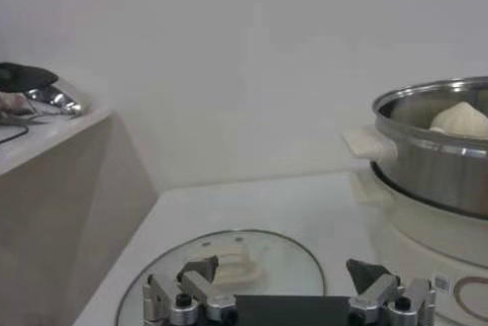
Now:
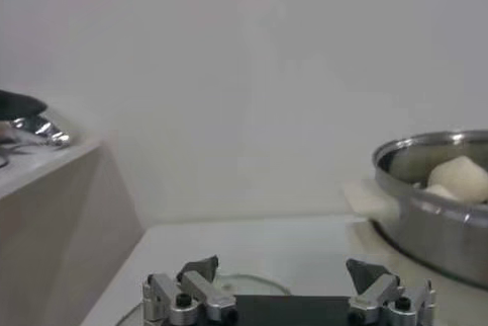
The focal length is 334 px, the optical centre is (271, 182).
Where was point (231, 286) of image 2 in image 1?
[243, 238]
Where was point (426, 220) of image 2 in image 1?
[425, 156]
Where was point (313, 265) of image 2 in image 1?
[322, 219]
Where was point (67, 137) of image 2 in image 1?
[79, 106]
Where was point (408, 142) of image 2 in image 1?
[409, 91]
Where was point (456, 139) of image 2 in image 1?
[456, 86]
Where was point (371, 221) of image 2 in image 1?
[371, 165]
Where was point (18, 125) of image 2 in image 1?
[33, 96]
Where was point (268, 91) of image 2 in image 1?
[272, 51]
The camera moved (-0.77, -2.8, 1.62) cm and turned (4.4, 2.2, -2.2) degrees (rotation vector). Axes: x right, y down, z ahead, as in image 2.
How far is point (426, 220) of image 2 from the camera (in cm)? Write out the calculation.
Match in image 1: (425, 156)
Lens distortion: small
Without the rotation = (425, 156) rotated by (-4.4, -2.2, 2.2) degrees = (410, 187)
Shift in y = 187 - 220 = -33 px
Pixels from centre = 187 - 182 = 5 px
Depth = (focal length * move down - pixels from centre * move ahead) / shift = (334 * (-2.8) - 5 * 1.62) / (-33) = (-935.2 - 8.1) / (-33) = -943.3 / (-33) = 28.6 cm
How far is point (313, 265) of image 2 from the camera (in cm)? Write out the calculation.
Match in image 1: (322, 219)
Lens distortion: small
Without the rotation = (322, 219) rotated by (-4.4, -2.2, 2.2) degrees = (308, 247)
Shift in y = 247 - 265 = -18 px
Pixels from centre = 247 - 182 = 65 px
Depth = (focal length * move down - pixels from centre * move ahead) / shift = (334 * (-2.8) - 65 * 1.62) / (-18) = (-935.2 - 105.3) / (-18) = -1040.5 / (-18) = 57.8 cm
